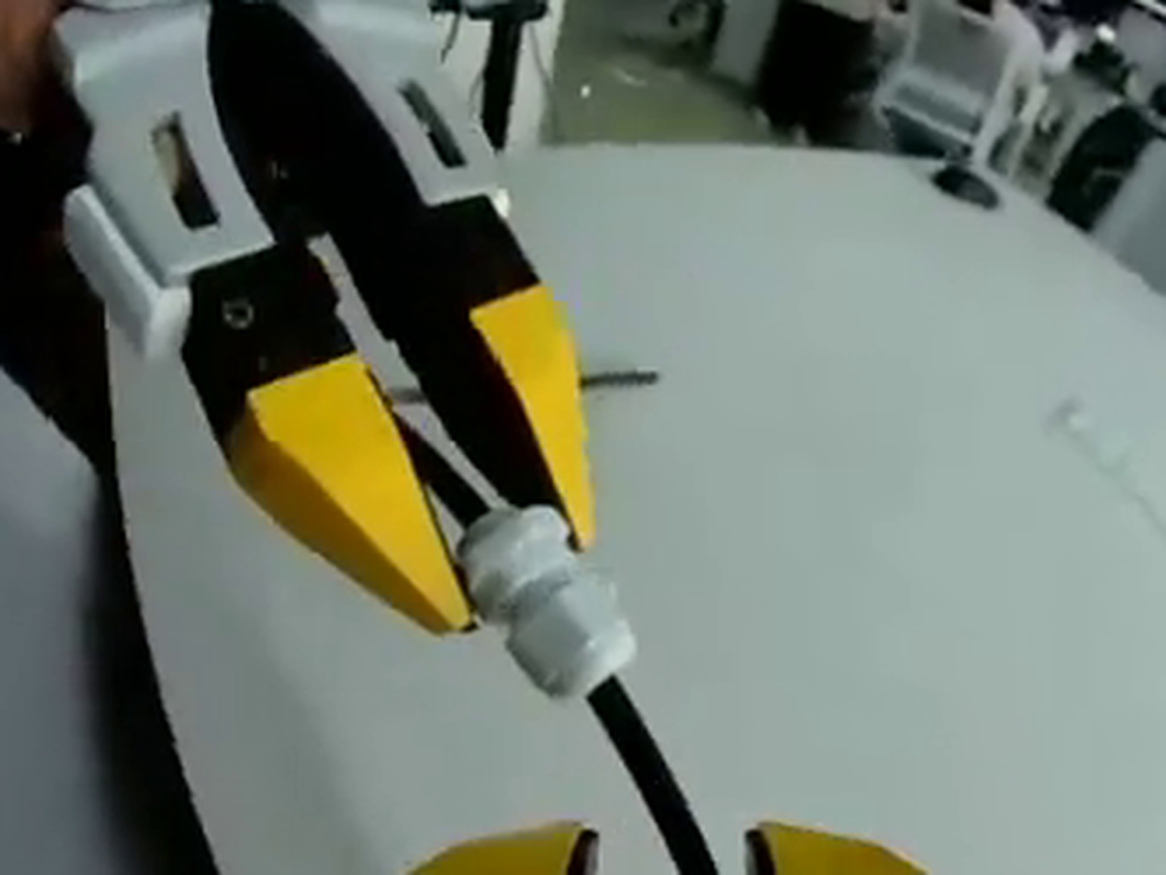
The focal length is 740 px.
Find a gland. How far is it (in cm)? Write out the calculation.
Pixel: (540, 603)
Opposite edges: (482, 518), (604, 680)
Apparent size = √((604 − 482)² + (680 − 518)²) = 203 px
Actual size ≈ 3.0 cm
Distance = focal length × actual size / apparent size = 740 × 3.0 / 203 = 10.9 cm
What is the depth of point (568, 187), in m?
0.574
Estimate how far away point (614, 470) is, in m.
0.351
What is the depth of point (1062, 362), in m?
0.586
